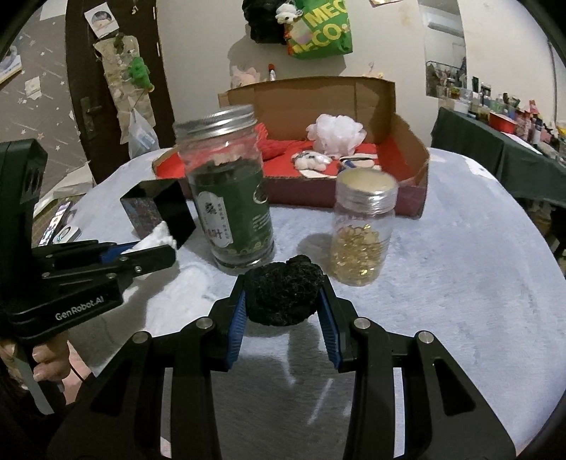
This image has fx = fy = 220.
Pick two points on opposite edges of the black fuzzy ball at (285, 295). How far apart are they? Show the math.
True span ≈ 3.5 cm
Endpoints: (275, 262), (294, 325)
Span in pixels = √((294 − 275)² + (325 − 262)²) = 66 px
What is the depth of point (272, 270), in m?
0.11
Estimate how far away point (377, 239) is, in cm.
13.0
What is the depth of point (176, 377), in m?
0.05
